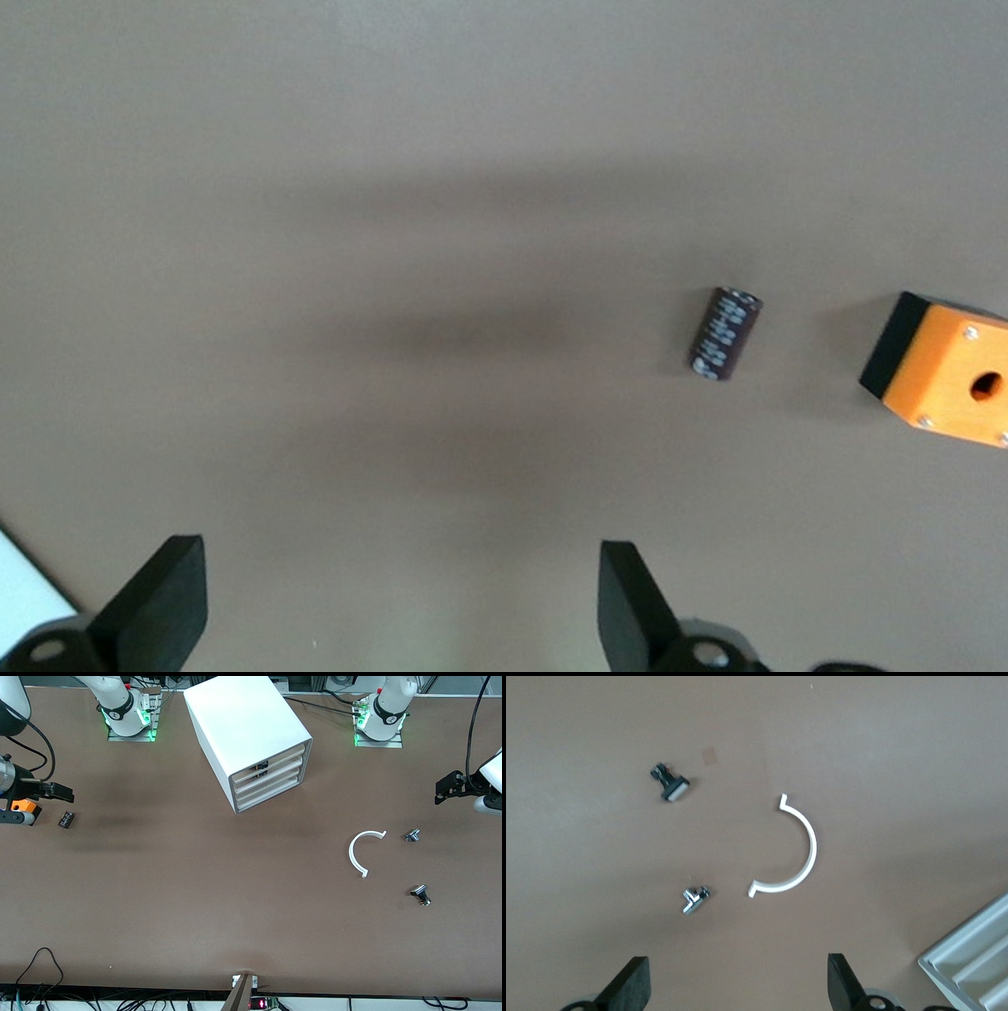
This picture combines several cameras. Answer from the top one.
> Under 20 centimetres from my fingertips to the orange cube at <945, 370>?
no
